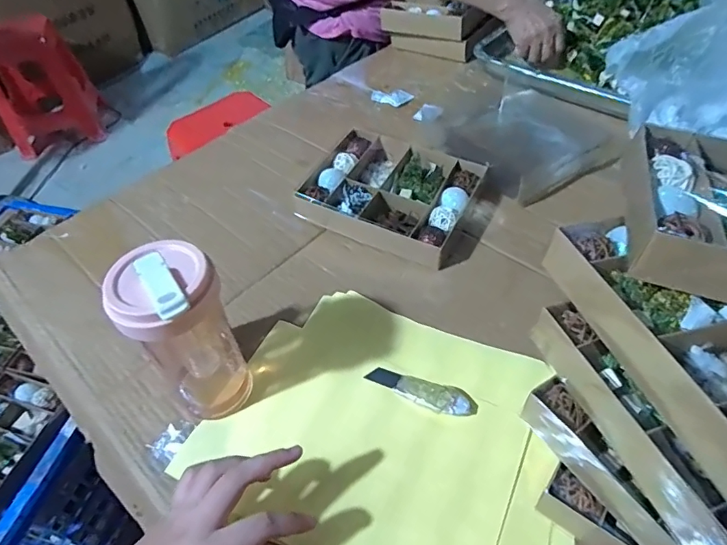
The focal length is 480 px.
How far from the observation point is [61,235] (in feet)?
2.143

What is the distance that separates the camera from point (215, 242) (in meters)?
0.631

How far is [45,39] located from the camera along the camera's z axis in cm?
202.5

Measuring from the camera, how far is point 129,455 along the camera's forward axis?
464 millimetres

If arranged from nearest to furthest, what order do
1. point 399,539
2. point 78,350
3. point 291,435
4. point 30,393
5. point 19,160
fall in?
1. point 399,539
2. point 291,435
3. point 78,350
4. point 30,393
5. point 19,160

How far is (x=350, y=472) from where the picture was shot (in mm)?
428

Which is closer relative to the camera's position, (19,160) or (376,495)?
(376,495)

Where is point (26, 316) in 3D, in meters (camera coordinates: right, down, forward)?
(-0.404, 0.053, 0.580)

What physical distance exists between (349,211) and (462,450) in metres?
0.311

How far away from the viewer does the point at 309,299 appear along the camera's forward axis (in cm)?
56.2

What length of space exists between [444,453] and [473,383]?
7.9cm

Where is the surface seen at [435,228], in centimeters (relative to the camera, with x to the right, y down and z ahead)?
(8.8, -5.4, 59.3)

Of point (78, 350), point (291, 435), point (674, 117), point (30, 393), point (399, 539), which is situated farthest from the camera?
point (30, 393)

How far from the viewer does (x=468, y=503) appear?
0.405 metres

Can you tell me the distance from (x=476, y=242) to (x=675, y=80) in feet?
1.073

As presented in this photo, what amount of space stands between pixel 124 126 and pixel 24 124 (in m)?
0.494

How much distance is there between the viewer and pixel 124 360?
0.525 m

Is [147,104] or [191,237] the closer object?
[191,237]

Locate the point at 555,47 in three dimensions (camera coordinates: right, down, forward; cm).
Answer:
(31.9, -37.4, 80.3)

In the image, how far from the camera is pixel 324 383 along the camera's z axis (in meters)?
0.485

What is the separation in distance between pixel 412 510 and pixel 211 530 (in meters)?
0.164

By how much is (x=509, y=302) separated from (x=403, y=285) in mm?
123

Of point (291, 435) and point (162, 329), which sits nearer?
point (162, 329)
